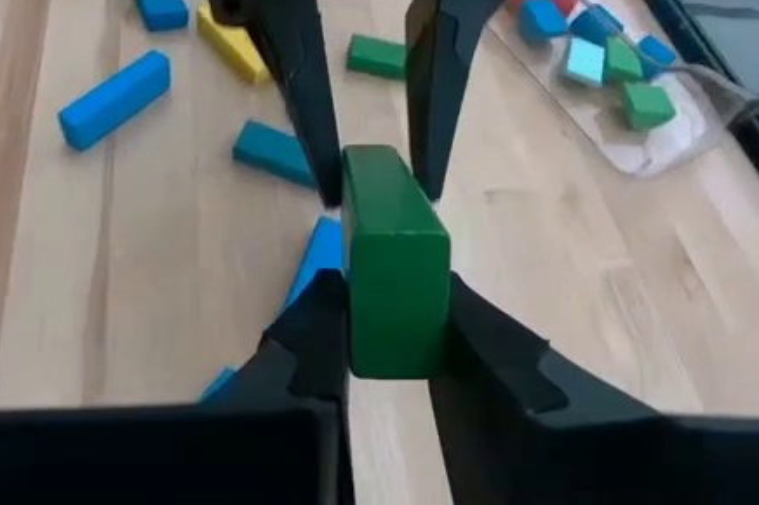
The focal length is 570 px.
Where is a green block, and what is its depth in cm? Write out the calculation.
Location: (397, 237)
Edges: (345, 262), (450, 262)
Span in the image = 450 - 345 = 105 px
Actual span ~ 1.6 cm
Distance from the camera = focal length * actual span / span in the image = 570 * 1.6 / 105 = 8.7 cm
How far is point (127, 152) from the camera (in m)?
0.339
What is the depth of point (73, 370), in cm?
26.7
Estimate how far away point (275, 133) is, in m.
0.354
